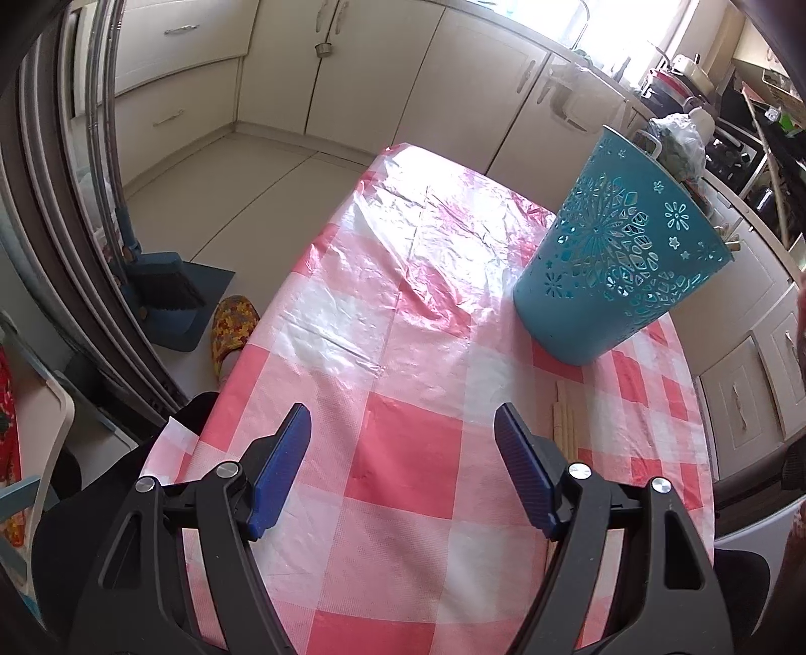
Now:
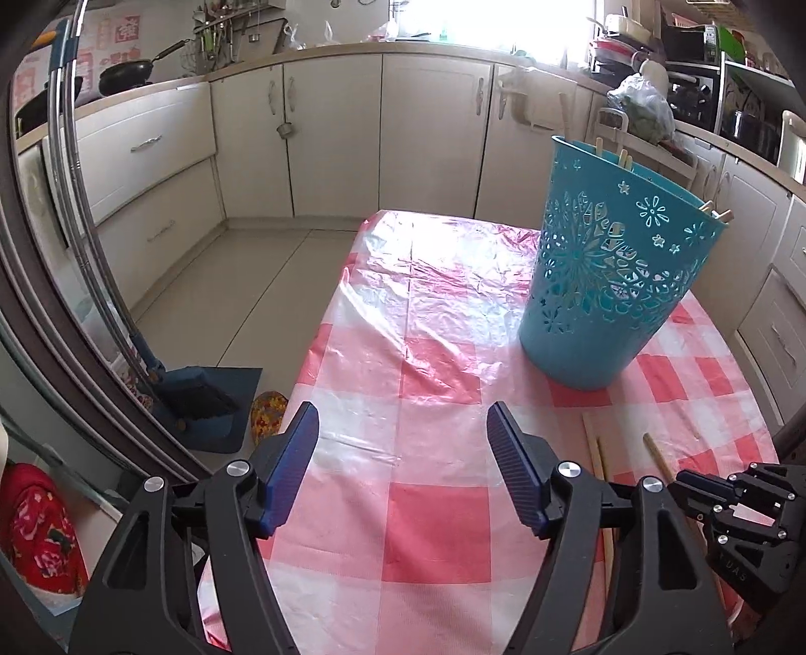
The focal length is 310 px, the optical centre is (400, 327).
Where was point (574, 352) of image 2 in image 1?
[565, 319]
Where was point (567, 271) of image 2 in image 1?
[583, 242]
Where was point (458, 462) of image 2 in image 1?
[439, 388]
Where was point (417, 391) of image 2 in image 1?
[410, 310]
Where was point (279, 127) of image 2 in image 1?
[319, 45]
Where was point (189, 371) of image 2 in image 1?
[165, 256]
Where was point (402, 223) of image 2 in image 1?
[424, 159]
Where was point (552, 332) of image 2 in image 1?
[550, 294]
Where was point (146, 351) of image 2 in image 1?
[128, 229]
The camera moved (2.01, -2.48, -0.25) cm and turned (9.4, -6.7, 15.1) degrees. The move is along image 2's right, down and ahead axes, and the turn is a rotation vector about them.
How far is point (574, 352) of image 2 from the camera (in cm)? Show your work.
Match in image 1: (565, 319)
Lens distortion: too large to triangulate
Depth by eye ≈ 18.6 cm
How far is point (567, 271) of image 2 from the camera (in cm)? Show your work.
Match in image 1: (583, 242)
Lens distortion: too large to triangulate
Depth by eye ≈ 16.5 cm
